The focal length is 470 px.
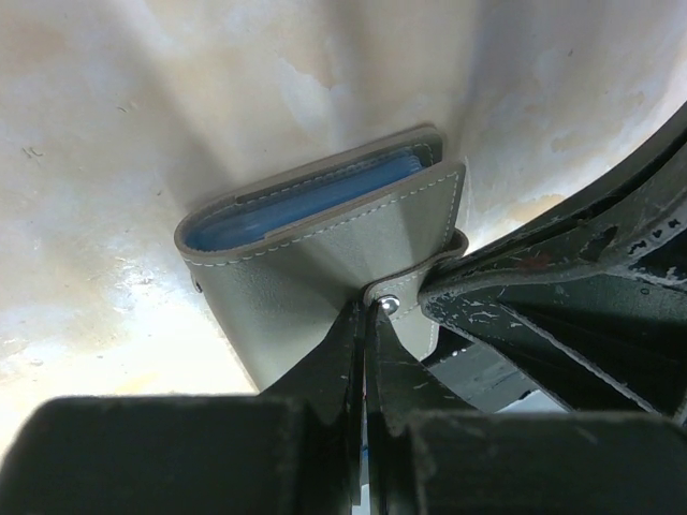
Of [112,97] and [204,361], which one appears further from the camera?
[204,361]

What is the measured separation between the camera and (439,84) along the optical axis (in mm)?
118

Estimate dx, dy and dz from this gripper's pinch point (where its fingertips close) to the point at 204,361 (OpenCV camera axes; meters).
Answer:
(-0.055, 0.017, 0.016)

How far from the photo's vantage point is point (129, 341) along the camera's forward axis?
0.470ft

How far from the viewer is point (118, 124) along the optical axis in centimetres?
9.6

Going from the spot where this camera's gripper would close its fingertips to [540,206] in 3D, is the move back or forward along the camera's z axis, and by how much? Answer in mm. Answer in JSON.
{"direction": "forward", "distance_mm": 26}

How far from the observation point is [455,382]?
0.867 ft

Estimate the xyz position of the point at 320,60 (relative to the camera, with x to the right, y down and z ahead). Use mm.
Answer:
(-5, -43, 102)

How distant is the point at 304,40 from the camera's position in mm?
97

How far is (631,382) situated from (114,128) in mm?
127

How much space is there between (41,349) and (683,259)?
15.5cm

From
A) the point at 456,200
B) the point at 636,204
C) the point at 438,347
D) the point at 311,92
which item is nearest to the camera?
the point at 636,204

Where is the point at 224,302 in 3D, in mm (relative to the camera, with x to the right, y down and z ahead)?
(-30, 11, 120)

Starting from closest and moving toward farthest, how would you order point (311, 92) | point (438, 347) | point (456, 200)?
point (311, 92)
point (456, 200)
point (438, 347)

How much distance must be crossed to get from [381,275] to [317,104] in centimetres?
5.5

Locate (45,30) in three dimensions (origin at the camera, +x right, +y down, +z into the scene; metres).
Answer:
(-0.051, -0.039, 0.080)

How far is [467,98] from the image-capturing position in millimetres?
124

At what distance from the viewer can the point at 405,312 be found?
0.516 ft

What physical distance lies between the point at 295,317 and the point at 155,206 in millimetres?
49

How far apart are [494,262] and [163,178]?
86mm

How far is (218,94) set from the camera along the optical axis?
0.325ft

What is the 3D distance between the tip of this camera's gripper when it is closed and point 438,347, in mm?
98

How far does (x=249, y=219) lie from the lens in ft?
0.381

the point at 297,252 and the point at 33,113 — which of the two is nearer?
the point at 33,113

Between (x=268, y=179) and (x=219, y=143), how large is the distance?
1.6 cm

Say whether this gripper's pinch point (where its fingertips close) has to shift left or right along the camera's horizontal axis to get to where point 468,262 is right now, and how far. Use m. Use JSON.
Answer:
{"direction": "right", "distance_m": 0.031}

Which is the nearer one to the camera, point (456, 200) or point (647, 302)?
point (647, 302)
